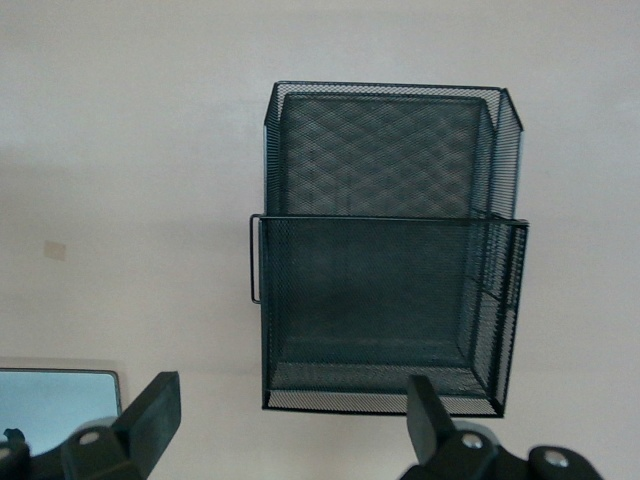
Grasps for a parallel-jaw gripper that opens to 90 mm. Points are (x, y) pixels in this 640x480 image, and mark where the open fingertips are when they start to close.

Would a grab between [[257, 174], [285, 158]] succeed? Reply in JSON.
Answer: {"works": true}

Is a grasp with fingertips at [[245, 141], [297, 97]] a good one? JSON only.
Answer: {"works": true}

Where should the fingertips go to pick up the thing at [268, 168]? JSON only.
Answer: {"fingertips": [[253, 135], [290, 115]]}

